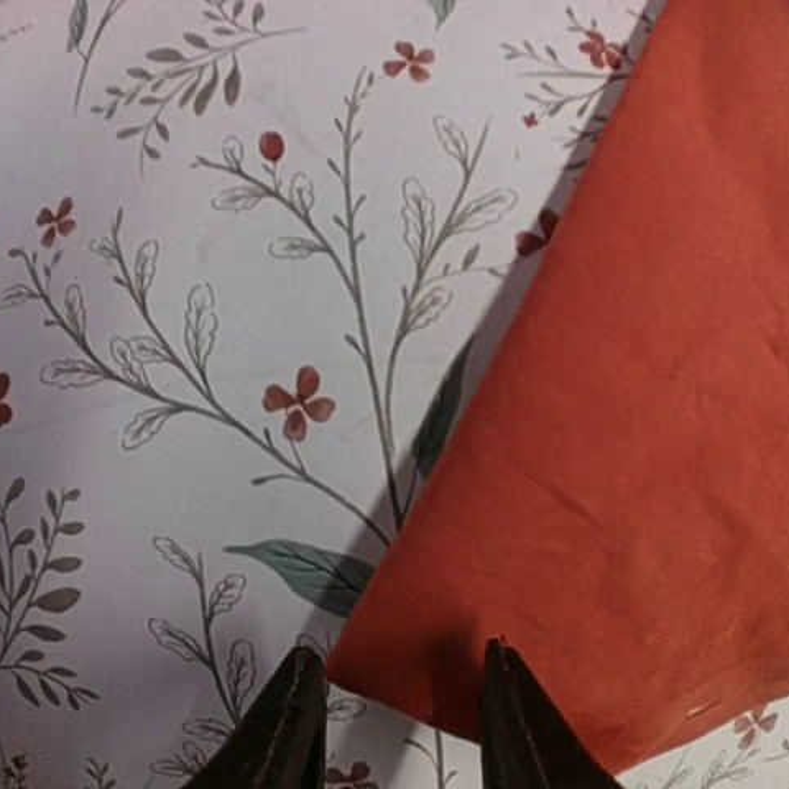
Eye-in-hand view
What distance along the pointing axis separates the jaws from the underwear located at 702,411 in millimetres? 32
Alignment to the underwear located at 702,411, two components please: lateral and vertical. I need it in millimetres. right: 63 / up: 36
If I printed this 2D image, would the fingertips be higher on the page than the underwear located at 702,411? no
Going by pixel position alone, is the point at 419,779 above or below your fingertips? below
